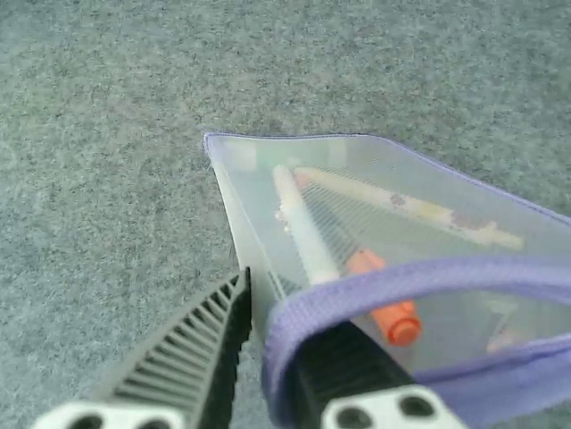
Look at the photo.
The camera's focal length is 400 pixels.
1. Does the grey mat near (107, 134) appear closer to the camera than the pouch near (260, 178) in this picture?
No
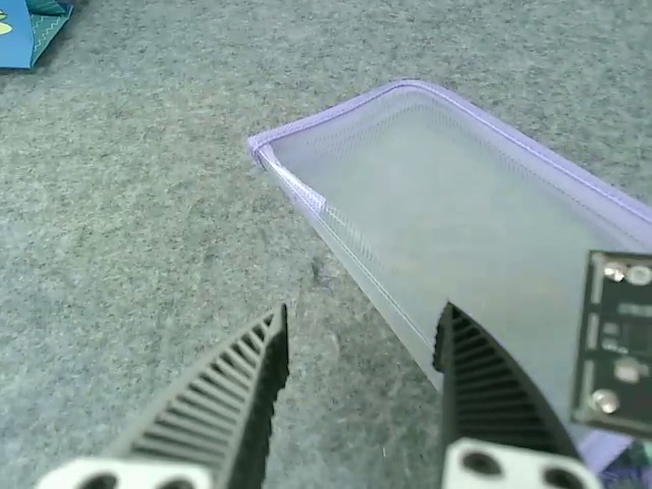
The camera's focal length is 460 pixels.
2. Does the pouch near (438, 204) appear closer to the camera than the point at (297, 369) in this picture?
No
